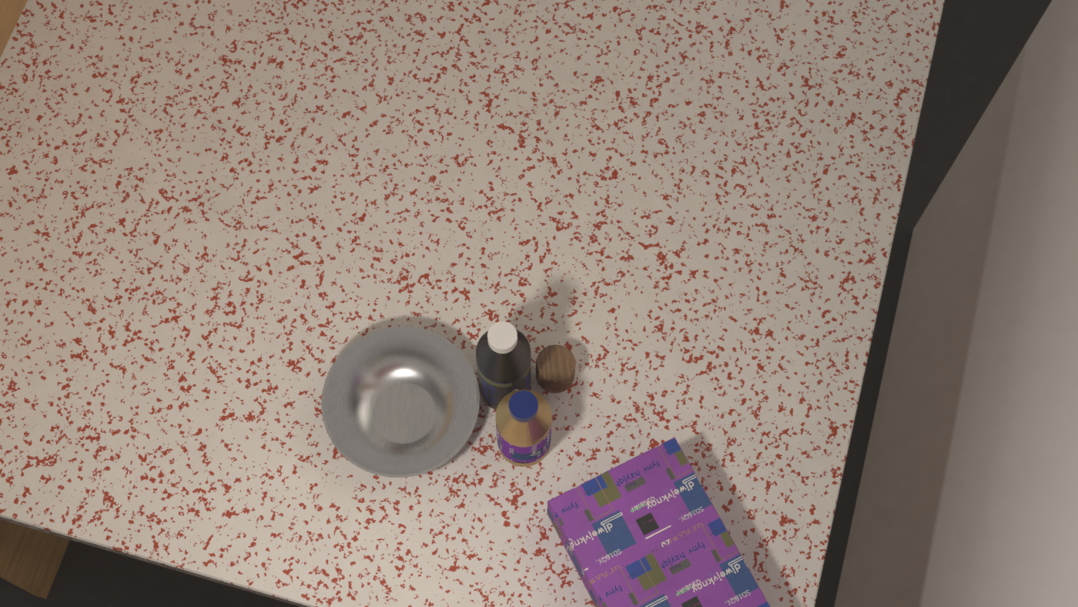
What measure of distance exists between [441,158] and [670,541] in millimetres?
536

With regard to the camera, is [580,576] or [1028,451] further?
[580,576]

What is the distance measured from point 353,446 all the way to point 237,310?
220 millimetres

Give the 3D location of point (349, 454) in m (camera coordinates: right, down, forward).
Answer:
(-0.202, 0.161, 1.568)

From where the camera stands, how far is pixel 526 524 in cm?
158.1

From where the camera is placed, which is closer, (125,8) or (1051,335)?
(1051,335)

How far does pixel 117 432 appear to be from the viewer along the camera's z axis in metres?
1.616

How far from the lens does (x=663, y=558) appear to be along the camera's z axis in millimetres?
1507

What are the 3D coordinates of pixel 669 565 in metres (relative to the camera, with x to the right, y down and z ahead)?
(0.134, 0.269, 1.505)

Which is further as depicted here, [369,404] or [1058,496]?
[369,404]

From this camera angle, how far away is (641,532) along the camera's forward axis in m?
1.517

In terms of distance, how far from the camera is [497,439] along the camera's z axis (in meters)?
1.615

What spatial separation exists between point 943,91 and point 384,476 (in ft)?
5.284

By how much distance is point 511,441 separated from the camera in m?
1.518

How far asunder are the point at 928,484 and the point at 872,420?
0.612 metres

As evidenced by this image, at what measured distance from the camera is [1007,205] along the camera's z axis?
1.868 metres

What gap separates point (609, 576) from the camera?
1501mm

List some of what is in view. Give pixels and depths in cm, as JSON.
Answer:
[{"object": "cylinder", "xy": [555, 368], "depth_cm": 160.0}, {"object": "bottle", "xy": [523, 427], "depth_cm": 150.1}]
